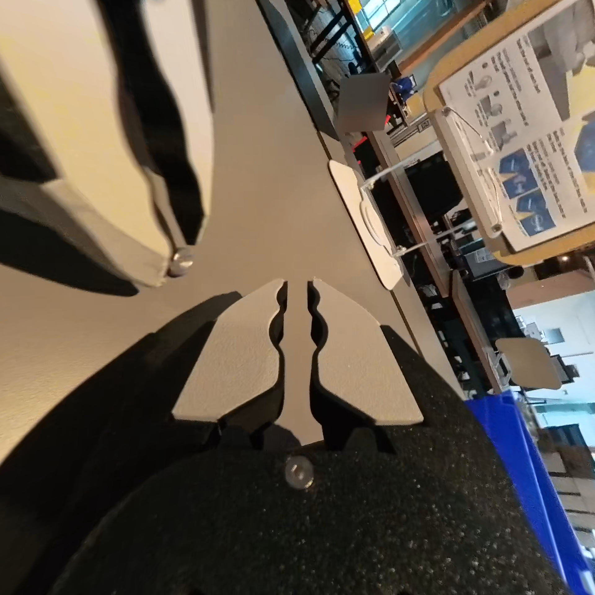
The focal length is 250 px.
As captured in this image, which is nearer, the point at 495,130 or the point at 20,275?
the point at 20,275

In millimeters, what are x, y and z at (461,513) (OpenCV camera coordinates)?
(29, 38, 43)

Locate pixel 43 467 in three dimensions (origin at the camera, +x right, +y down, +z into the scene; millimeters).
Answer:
(-80, 54, 79)

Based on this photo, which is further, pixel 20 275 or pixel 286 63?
pixel 286 63

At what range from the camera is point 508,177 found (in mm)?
375

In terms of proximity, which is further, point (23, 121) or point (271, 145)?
point (271, 145)

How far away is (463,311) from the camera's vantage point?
1455mm

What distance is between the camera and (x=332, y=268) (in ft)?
0.911

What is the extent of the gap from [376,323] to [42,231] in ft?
0.442

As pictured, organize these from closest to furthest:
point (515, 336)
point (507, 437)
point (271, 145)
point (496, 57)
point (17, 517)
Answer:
point (17, 517), point (507, 437), point (271, 145), point (496, 57), point (515, 336)

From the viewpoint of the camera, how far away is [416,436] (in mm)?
58

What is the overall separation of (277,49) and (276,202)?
1.089ft

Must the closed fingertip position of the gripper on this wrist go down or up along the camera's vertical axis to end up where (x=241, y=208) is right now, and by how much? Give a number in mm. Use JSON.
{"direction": "up", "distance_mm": 59}

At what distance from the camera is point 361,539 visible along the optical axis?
41 millimetres

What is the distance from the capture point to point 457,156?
381 mm

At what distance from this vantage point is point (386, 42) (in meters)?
3.052

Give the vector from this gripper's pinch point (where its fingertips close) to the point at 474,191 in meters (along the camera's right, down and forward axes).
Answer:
(0.273, -0.153, 0.242)

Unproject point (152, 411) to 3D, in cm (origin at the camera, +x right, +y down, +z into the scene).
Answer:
(-3.7, 2.9, 6.3)

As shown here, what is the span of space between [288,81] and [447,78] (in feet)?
0.784

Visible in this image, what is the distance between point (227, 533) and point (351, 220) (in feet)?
1.265

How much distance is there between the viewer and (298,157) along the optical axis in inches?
12.26

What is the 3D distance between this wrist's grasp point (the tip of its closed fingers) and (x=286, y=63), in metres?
0.449

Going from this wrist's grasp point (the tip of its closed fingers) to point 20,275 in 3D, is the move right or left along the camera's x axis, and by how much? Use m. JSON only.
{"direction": "left", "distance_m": 0.099}

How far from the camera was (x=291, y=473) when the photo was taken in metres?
0.051

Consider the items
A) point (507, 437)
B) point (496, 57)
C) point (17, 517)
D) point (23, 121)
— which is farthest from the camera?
point (496, 57)

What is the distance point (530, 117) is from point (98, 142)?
523 mm

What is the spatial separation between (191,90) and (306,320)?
0.159 meters
